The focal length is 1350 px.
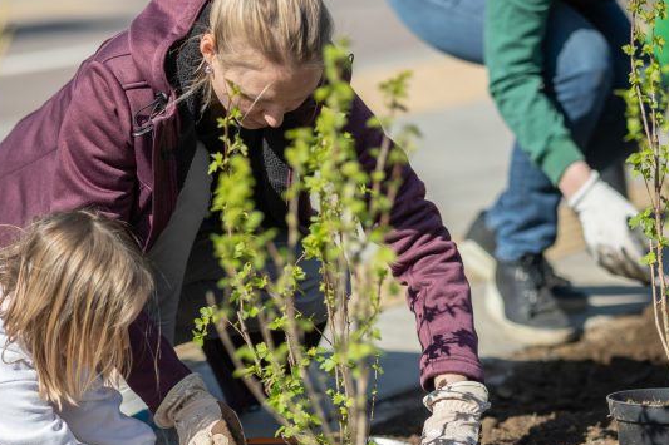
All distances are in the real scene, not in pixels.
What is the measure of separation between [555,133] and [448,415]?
49.1 inches

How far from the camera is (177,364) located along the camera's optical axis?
10.7ft

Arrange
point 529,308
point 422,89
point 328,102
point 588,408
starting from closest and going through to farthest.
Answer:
point 328,102, point 588,408, point 529,308, point 422,89

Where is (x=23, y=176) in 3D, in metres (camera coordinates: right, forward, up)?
(-0.76, 3.32, 0.11)

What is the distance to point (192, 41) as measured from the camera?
121 inches

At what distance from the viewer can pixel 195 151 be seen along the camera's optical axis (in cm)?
328

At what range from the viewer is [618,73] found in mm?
4766

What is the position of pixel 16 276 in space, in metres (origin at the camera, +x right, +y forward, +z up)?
(-0.70, 2.97, -0.12)

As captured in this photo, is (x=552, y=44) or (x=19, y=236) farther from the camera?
(x=552, y=44)

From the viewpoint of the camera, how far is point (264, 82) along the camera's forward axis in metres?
2.88

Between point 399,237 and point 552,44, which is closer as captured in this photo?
point 399,237

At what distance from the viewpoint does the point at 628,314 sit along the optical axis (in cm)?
495

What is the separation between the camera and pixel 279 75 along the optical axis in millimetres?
2867

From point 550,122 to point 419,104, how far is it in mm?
4870

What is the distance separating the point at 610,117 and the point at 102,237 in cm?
231

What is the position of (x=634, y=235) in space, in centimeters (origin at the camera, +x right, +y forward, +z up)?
(89, 398, -4)

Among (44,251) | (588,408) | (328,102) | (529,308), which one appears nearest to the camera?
(328,102)

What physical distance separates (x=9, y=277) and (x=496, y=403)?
166 cm

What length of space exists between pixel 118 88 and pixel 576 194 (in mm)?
1495

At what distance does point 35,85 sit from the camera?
9991 millimetres

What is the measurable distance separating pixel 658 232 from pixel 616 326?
173cm

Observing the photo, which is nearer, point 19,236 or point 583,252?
point 19,236

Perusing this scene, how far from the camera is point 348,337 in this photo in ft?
8.90
